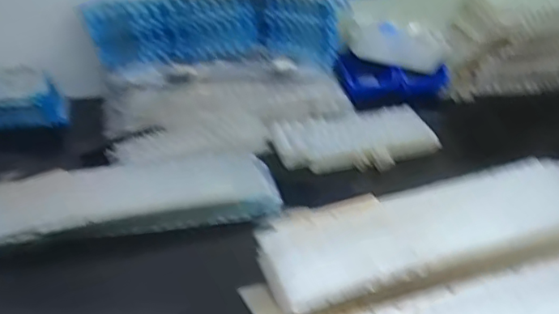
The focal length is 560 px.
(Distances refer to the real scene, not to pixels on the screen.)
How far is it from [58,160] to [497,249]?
32.99 inches

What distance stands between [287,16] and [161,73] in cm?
25.3

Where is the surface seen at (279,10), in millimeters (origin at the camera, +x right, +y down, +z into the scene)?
(1, -272, 1063)

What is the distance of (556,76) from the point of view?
129.4cm

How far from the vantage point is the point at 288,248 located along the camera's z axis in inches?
24.58

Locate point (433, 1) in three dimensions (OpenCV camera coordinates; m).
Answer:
(0.332, -0.335, 1.205)

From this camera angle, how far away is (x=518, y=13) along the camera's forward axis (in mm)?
1178

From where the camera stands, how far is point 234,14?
1.050 meters

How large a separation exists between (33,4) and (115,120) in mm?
409

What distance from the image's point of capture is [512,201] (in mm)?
739

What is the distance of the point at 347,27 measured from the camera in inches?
46.99

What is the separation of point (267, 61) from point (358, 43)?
23.1 cm

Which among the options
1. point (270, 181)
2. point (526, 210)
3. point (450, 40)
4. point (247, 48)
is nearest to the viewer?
point (526, 210)

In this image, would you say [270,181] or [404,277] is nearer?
[404,277]

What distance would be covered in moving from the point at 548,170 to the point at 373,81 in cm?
56.4

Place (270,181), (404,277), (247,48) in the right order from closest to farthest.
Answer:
(404,277), (270,181), (247,48)

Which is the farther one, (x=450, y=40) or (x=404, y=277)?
(x=450, y=40)

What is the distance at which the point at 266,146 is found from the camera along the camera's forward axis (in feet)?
3.523

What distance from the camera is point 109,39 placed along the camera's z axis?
3.396 ft

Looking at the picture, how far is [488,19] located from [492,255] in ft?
2.234

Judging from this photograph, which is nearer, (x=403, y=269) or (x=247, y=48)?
(x=403, y=269)

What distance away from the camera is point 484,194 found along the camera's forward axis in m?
0.751

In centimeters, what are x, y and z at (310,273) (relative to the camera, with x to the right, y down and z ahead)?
(3.4, 12.6, 60.2)
